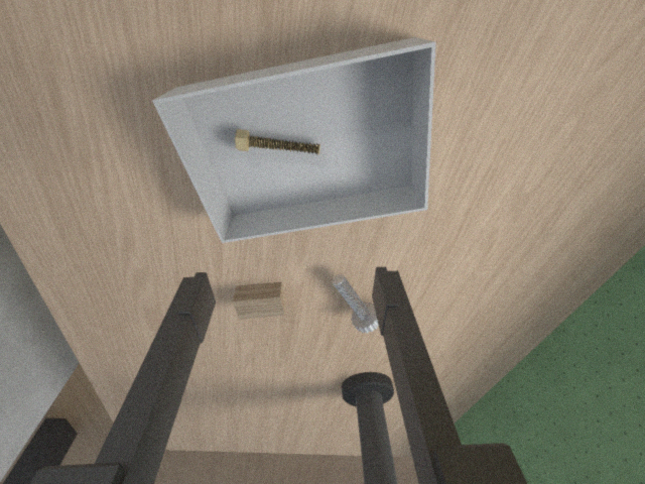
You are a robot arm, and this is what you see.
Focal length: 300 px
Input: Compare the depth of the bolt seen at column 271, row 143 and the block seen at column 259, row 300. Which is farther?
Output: the block
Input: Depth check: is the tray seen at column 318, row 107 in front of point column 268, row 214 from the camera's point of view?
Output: yes
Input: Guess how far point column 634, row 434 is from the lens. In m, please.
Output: 0.416 m
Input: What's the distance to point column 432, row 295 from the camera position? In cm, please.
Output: 38.5 cm
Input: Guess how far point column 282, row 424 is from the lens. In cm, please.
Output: 61.3 cm
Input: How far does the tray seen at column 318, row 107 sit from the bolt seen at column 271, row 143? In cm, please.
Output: 4.8 cm
